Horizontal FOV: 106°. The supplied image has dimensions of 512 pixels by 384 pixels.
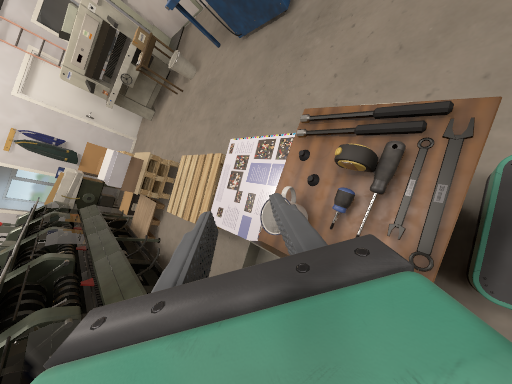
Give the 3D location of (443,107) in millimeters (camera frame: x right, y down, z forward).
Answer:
(315, -142, 324)

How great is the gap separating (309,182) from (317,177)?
0.073 feet

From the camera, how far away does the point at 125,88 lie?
4065 mm

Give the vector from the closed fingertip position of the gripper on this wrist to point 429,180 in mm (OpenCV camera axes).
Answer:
(309, -41, 146)

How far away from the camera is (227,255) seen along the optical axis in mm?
1846

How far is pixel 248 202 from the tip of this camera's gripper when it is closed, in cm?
98.7

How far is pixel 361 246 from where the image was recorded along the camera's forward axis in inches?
2.67

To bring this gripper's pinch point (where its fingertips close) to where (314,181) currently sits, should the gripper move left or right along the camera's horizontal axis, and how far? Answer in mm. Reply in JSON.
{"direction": "right", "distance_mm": 154}

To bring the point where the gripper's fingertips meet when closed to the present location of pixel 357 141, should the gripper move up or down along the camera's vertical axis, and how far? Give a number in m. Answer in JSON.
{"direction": "up", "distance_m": 0.133}

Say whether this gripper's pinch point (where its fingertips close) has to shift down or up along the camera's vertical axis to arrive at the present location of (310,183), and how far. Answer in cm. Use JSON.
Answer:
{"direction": "up", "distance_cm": 4.2}

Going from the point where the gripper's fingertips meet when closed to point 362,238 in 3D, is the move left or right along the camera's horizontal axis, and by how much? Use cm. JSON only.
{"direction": "right", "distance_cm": 5.2}

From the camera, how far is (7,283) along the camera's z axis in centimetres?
135.3

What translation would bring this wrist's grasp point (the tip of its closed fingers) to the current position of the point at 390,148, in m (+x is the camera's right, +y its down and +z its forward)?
(0.258, -0.100, 0.167)

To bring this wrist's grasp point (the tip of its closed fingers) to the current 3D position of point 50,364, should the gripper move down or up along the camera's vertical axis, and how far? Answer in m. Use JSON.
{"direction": "down", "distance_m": 0.028}

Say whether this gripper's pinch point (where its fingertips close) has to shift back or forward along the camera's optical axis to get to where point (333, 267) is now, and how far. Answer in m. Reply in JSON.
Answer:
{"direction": "back", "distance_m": 0.122}

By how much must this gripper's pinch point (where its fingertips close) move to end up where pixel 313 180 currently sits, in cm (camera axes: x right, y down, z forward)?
(15.1, -4.9, 28.0)

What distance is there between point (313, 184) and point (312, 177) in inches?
0.78

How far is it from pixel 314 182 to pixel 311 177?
15 millimetres

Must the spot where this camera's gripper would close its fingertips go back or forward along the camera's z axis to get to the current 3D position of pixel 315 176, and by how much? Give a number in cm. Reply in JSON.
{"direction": "forward", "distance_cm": 28.4}

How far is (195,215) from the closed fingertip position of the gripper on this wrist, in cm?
148.6
